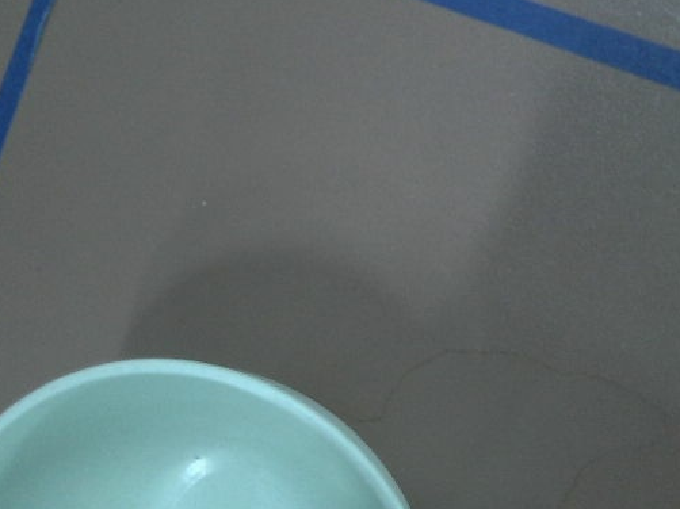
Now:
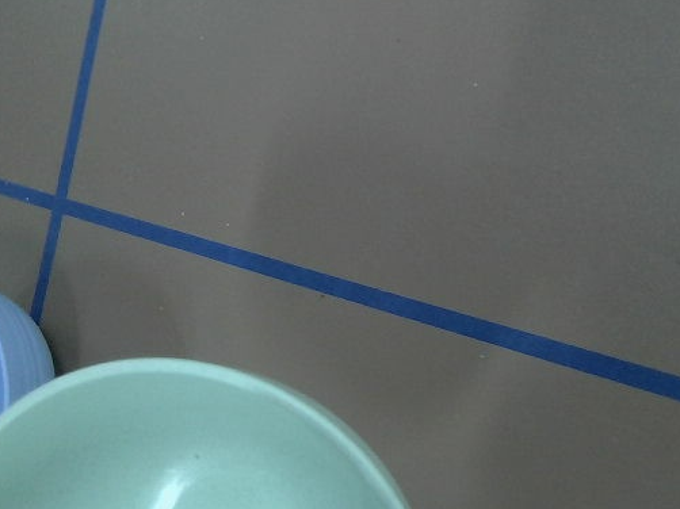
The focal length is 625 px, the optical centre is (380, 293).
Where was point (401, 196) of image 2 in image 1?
out of view
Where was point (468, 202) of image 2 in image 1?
out of view
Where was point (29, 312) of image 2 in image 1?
out of view
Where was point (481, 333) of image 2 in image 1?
out of view
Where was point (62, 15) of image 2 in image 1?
out of view
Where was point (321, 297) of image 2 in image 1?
out of view
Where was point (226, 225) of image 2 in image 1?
out of view
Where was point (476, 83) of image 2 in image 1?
out of view
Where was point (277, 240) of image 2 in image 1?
out of view
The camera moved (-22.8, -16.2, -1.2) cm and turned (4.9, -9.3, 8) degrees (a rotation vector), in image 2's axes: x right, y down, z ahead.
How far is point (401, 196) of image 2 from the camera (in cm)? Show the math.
Match in image 1: out of view, so can't triangulate
Depth by eye: about 31.5 cm
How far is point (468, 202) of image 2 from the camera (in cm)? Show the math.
Match in image 1: out of view, so can't triangulate
Depth by eye: about 30.2 cm
